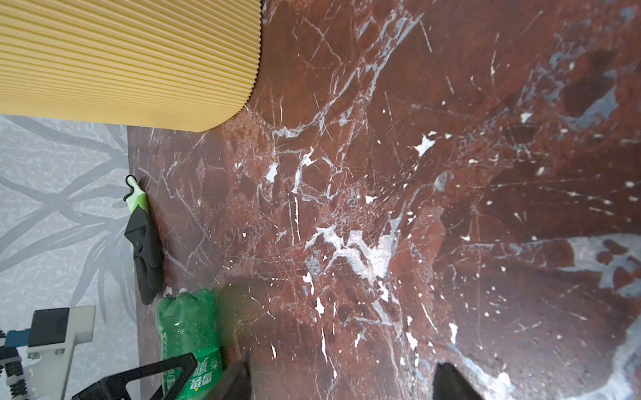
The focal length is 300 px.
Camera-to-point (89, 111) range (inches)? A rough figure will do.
10 inches
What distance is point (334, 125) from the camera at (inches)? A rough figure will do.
9 inches
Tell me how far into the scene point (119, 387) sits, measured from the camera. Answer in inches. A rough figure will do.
11 inches
